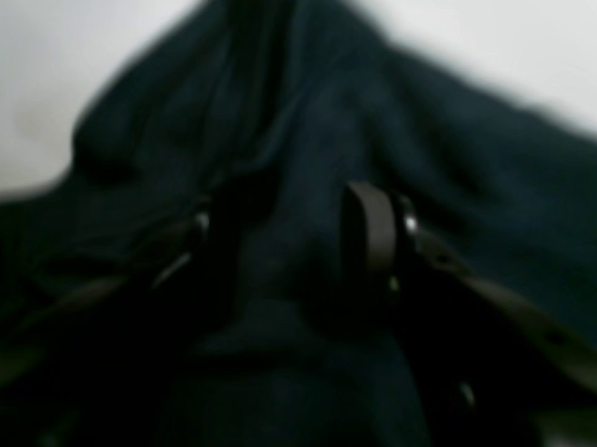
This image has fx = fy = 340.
Operator: From the point at (586, 63), how far is the point at (2, 290), in cm?
Robot: 27.0 cm
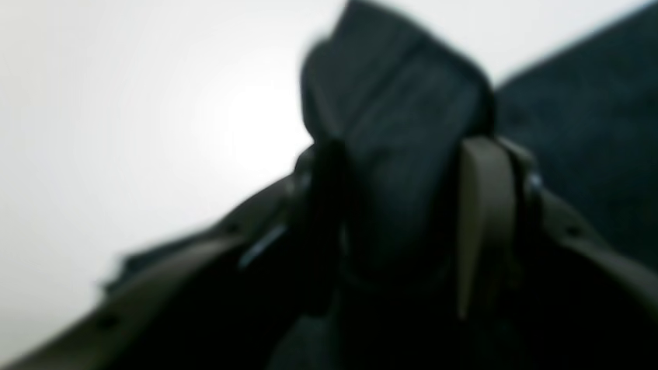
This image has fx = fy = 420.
Operator: From the white table at (52, 102), how far is the point at (41, 73), in cm?
Robot: 2.1 cm
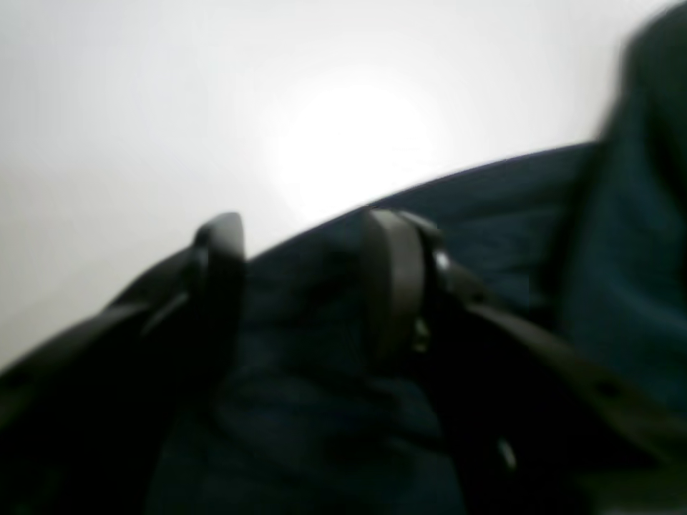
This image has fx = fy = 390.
Operator: From the bare table at (57, 143), how far is the point at (585, 27), in cm?
Robot: 21.1 cm
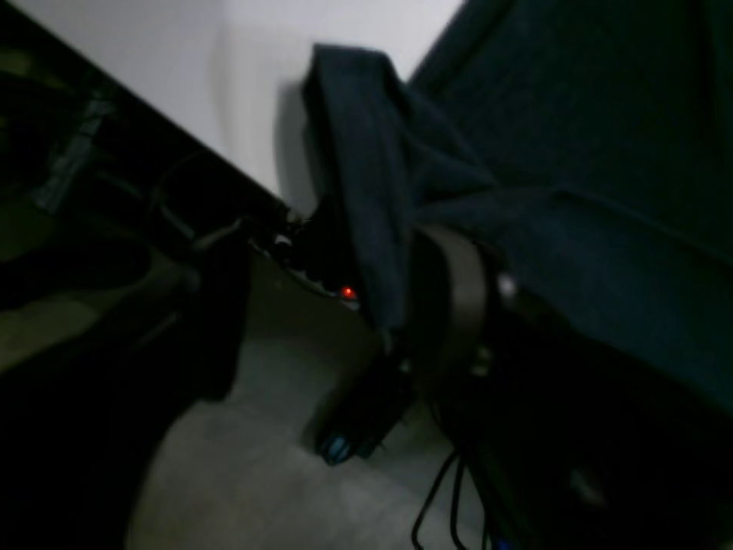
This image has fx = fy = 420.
Operator: From the point at (301, 109), how far is the t-shirt at (363, 192), in cm?
Robot: 4.2 cm
